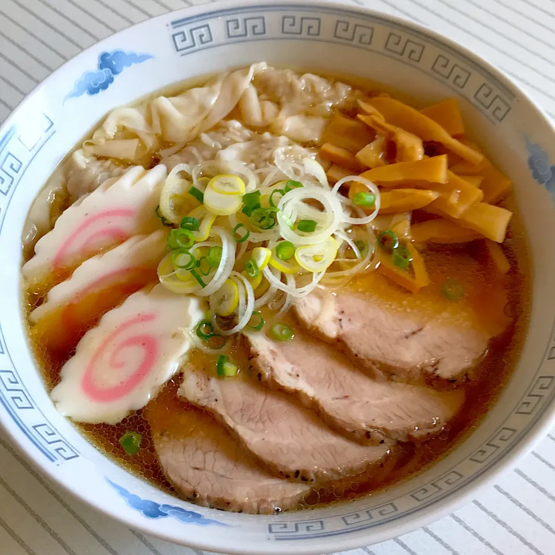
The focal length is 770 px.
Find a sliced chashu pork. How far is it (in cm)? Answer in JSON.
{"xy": [351, 390], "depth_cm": 25.5}
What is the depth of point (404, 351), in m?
0.261
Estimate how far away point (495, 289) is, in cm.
27.9
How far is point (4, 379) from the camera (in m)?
0.243
